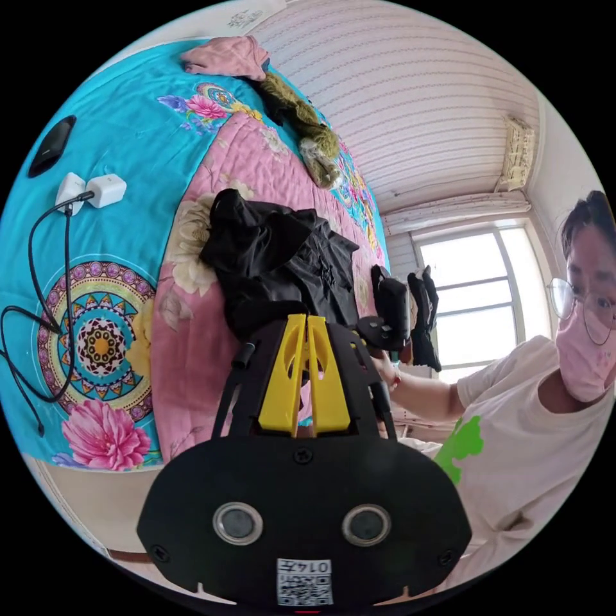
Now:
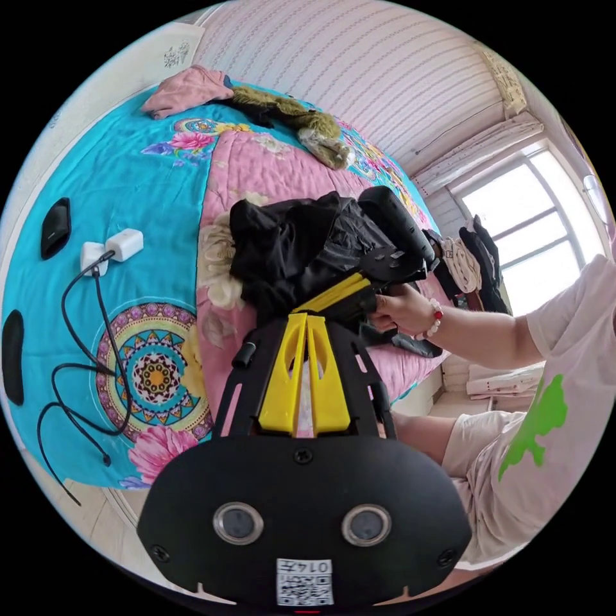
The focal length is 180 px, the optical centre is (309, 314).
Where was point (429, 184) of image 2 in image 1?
[395, 226]
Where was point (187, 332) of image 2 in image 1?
[142, 304]
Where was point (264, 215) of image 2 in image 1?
[248, 212]
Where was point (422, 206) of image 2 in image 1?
[382, 243]
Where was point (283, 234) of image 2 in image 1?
[260, 236]
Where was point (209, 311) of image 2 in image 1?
[170, 289]
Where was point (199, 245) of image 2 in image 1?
[176, 217]
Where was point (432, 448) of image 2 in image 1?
hidden
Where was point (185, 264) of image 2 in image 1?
[157, 233]
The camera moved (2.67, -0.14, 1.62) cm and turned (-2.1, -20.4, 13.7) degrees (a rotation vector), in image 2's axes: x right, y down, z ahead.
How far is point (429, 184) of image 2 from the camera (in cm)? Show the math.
In image 1: (395, 226)
Lens distortion: too large to triangulate
Depth: about 143.5 cm
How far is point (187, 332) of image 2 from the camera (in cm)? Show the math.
In image 1: (142, 304)
Lens distortion: too large to triangulate
Depth: about 18.8 cm
